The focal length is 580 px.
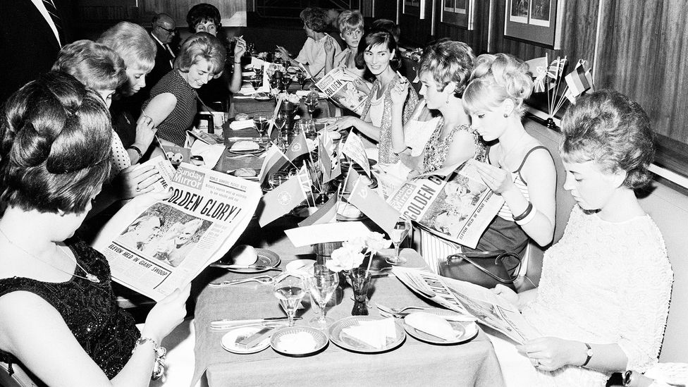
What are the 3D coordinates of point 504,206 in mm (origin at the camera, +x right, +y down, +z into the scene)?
(678, 57, 2443)

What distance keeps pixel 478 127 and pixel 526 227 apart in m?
0.50

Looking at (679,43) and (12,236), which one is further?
(679,43)

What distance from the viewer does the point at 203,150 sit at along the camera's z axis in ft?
11.4

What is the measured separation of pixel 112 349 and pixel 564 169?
2008 mm

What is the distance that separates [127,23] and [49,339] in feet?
8.09

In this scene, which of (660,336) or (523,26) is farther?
(523,26)

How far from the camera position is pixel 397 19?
7395 mm

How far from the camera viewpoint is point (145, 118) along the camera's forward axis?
3326 mm

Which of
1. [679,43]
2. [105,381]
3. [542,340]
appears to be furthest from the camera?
[679,43]

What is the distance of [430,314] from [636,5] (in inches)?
64.2

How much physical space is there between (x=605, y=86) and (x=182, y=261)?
2.04 meters

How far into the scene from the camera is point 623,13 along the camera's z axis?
2.45 metres

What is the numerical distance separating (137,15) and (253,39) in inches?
73.3

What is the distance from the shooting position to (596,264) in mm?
1642

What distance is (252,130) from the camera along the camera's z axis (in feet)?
13.5

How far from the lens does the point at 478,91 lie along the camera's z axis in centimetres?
240

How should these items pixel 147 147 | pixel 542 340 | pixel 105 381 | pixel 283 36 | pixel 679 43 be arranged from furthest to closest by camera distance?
pixel 283 36 > pixel 147 147 > pixel 679 43 > pixel 542 340 > pixel 105 381

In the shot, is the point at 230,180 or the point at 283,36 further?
the point at 283,36

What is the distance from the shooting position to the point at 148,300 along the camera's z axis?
2166mm

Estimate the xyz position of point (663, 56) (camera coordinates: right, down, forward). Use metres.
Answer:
(1.19, -0.51, 2.15)

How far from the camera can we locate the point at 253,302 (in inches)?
66.2

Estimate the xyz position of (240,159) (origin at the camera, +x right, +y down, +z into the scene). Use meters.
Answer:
(-0.61, -0.20, 3.38)
